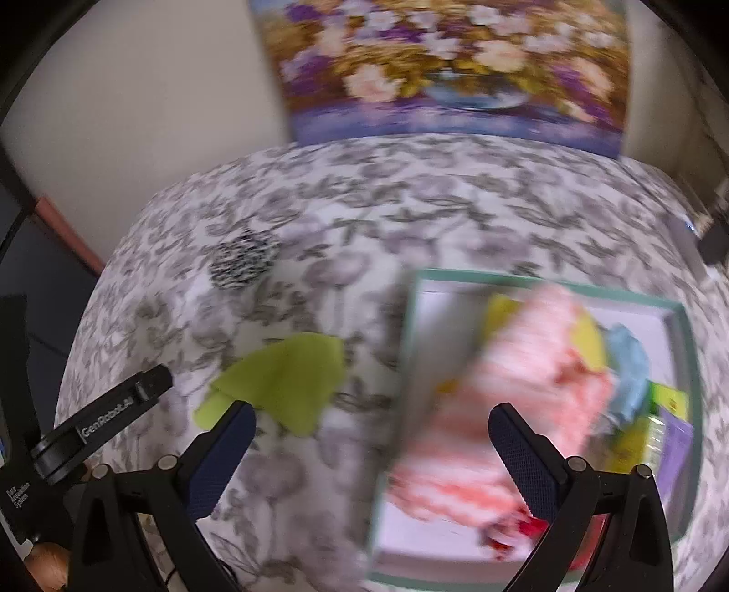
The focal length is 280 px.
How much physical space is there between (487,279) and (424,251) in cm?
7.5

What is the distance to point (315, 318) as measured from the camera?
250 mm

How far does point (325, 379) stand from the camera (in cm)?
21.3

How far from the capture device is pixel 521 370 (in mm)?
131

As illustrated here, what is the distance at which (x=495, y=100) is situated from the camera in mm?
293

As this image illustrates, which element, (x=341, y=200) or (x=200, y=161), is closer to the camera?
(x=341, y=200)

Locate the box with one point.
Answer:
(537, 278)

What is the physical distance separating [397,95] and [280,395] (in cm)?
43.6

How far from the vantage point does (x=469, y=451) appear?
12.3 centimetres

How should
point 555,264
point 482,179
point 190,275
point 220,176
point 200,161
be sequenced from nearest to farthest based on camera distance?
point 555,264, point 482,179, point 190,275, point 220,176, point 200,161

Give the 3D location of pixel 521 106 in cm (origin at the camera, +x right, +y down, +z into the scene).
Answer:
(23.3, -32.9, 28.5)

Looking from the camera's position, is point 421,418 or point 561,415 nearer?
point 561,415

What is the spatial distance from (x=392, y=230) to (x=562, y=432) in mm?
238

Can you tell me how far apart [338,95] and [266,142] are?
0.699ft

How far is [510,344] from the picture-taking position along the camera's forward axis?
13.7cm

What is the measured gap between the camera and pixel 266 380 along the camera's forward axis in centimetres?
21.6

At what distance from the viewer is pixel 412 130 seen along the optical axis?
1.218ft

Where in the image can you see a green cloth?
[282,387]

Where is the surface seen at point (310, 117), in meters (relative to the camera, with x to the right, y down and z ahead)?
(-0.100, -0.344, 0.373)
